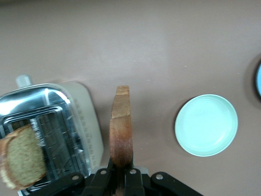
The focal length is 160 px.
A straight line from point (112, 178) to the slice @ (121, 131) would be 1.5 in long.
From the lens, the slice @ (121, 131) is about 5.0 in away.
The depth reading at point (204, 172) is 20.9 in.
